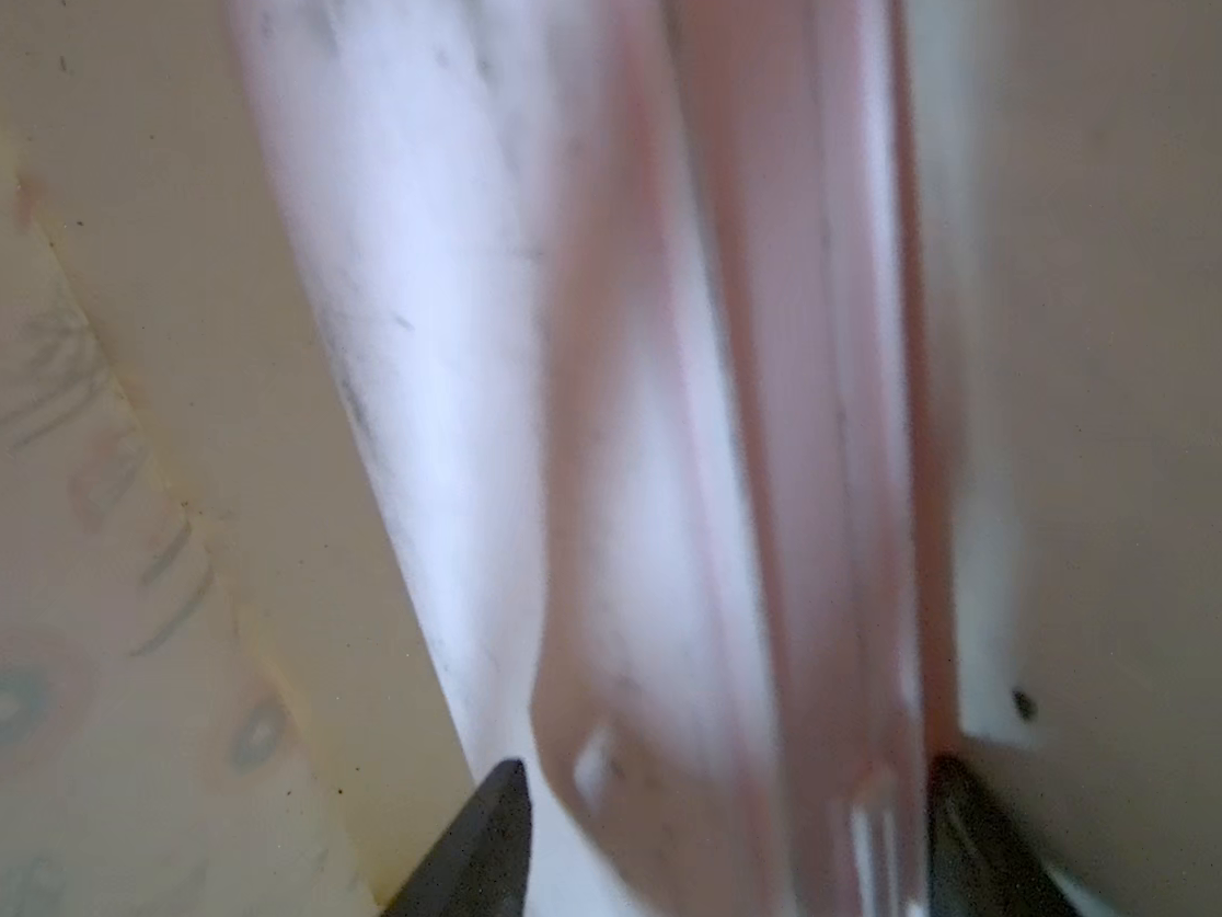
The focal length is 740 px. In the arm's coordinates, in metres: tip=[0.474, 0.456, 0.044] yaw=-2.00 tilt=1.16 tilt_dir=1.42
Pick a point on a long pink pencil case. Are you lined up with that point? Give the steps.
Long pink pencil case: pixel (611, 541)
Where the gripper would land if lowered straight down: (723, 810)
Offset right in the image ~ -0.014 m
Offset up in the image ~ 0.039 m
Image right, in the arm's axes = (cos(yaw), sin(yaw)) = (cos(-2.00), sin(-2.00)) = (-0.416, -0.909)
Image up, in the arm's axes = (-sin(yaw), cos(yaw)) = (0.909, -0.416)
Move = offset right * image right + offset up * image up = -0.014 * (-0.416, -0.909) + 0.039 * (0.909, -0.416) = (0.041, -0.003) m
Goal = tip + move = (0.474, 0.456) + (0.041, -0.003) = (0.515, 0.453) m
Distance to move = sqrt(0.041**2 + (-0.003)**2) = 0.041 m
Lined up (within 0.02 m)? 0.041 >= 0.02, so no
